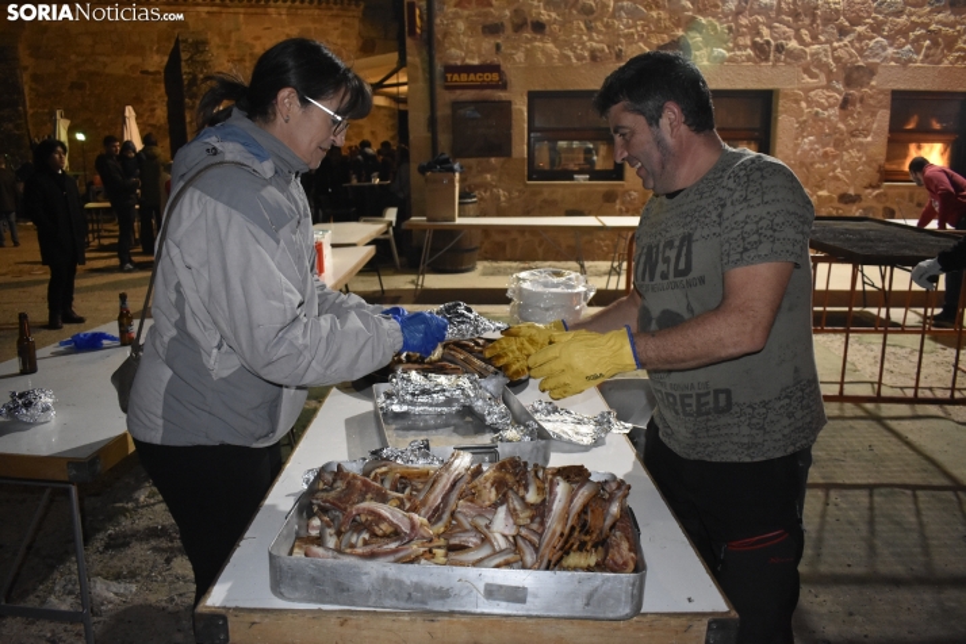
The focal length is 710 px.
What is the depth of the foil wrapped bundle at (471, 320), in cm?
349.9
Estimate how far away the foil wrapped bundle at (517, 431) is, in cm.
234.4
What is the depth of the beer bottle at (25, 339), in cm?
336.9
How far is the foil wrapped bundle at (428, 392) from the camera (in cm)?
256.1
